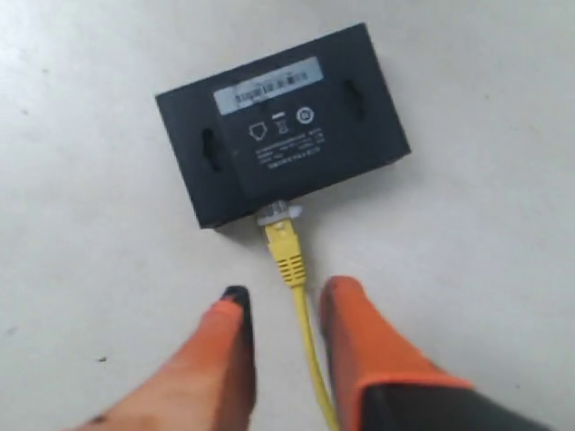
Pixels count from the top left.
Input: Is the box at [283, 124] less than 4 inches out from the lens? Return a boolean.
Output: false
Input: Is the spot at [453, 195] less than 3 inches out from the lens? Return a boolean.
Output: false
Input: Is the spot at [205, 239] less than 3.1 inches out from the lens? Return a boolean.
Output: false
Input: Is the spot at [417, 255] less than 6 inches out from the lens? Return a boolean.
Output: false
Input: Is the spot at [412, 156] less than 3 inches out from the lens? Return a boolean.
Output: false
